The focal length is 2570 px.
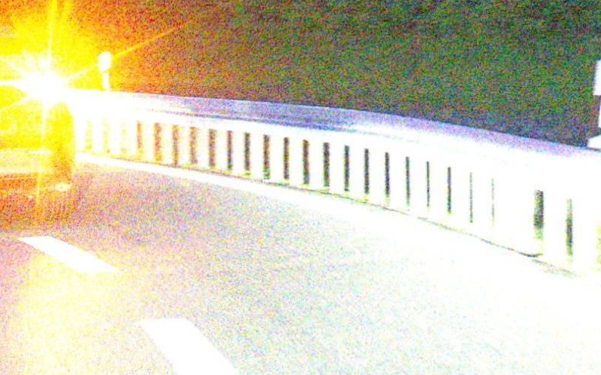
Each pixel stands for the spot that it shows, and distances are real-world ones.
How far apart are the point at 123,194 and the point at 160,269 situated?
24.4ft

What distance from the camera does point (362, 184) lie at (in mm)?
22505

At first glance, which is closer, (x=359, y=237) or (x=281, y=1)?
(x=359, y=237)

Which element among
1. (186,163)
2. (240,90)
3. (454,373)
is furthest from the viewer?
(240,90)

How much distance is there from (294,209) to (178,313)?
23.5 ft

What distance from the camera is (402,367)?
11.8 m

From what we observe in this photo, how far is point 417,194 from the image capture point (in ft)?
67.2

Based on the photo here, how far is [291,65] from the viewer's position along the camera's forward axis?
103 feet

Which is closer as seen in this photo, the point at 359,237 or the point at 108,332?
the point at 108,332

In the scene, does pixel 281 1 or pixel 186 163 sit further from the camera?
pixel 281 1

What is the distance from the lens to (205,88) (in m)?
32.3

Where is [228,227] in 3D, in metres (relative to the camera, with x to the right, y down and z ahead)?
(-0.56, 0.30, 19.97)

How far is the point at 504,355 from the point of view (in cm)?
1215

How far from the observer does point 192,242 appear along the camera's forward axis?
1866cm

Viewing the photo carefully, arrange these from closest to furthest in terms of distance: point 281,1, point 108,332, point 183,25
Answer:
point 108,332, point 281,1, point 183,25

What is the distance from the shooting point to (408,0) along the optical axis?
31.6m

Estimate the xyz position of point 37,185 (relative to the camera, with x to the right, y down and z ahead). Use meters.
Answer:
(-1.97, -0.02, 19.42)

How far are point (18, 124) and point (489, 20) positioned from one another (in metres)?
11.2

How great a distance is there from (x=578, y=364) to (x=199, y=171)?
15590mm

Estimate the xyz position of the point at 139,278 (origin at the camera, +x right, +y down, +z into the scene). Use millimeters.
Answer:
(-1007, 570, 16256)

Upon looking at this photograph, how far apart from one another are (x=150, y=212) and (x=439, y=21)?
967cm

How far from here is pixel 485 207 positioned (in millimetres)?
18592

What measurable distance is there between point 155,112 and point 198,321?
15.4 m
